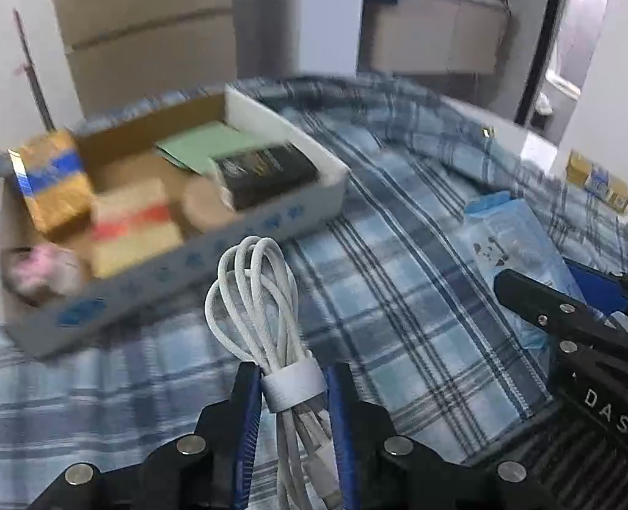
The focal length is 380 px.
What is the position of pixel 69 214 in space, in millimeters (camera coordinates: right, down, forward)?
(-182, -33, 238)

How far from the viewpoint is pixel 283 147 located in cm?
26.7

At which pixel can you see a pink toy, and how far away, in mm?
[41,271], 185 mm

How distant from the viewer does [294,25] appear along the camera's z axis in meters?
1.179

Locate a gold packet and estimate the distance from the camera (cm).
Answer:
(53, 182), 23.8 cm

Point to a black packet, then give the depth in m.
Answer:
(264, 173), 0.242 m

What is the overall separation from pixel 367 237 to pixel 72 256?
202 mm

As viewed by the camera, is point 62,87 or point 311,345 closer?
point 311,345

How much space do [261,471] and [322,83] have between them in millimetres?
361

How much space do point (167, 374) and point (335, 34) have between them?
134.9cm

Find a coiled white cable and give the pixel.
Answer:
(261, 292)

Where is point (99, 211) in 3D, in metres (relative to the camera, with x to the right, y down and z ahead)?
(-0.150, -0.033, 0.233)

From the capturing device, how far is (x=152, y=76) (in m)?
0.985

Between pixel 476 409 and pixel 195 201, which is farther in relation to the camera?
pixel 195 201

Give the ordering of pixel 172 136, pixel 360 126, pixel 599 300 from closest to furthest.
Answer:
pixel 599 300
pixel 172 136
pixel 360 126

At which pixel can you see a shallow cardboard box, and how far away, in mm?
[197, 262], 212 mm

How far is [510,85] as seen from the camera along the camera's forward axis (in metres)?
1.701

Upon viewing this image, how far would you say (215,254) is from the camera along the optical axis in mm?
218

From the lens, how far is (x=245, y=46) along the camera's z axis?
4.833 ft

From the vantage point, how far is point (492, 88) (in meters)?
1.822

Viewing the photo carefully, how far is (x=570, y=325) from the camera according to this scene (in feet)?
0.390

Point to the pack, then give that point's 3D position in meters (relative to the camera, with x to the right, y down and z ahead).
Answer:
(508, 244), at (0.099, -0.007, 0.173)

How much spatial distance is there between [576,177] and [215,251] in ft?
1.266
